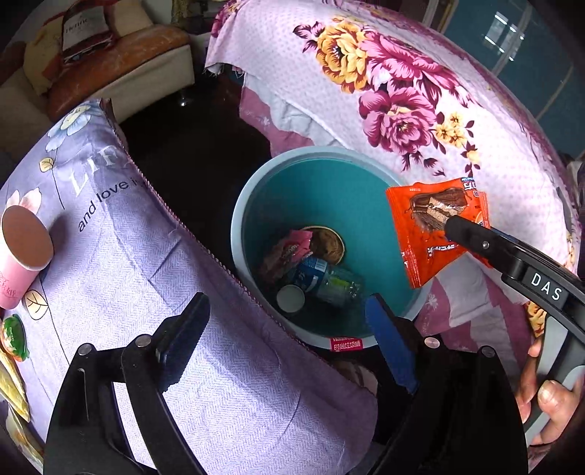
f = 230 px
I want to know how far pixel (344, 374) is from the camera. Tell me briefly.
19.7 centimetres or so.
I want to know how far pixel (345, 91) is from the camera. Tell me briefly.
29.6 centimetres or so.
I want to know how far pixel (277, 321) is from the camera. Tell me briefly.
17.8 centimetres or so.
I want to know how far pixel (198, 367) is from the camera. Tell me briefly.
11.7 centimetres or so.
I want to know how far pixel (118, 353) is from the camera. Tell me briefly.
6.0 centimetres or so.
